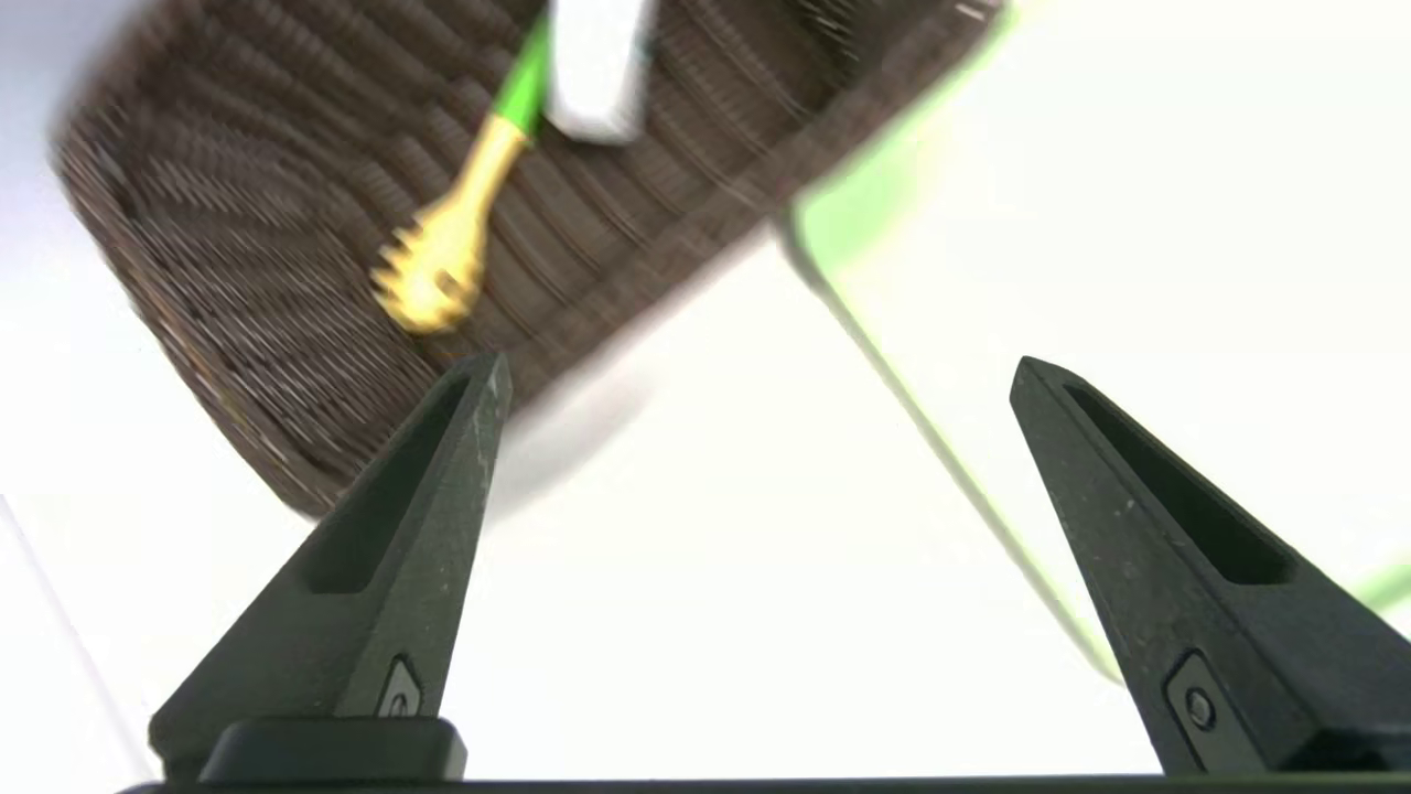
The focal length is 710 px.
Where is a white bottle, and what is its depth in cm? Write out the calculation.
Location: (600, 56)
Edges: (550, 68), (646, 73)
Size in pixels = sqrt((646 - 550)^2 + (73 - 68)^2) = 96 px
Actual size: about 3.8 cm
Distance = focal length * actual size / size in pixels = 710 * 3.8 / 96 = 28.1 cm
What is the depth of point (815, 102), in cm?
30.7
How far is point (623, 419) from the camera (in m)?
0.328
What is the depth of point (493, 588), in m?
0.337
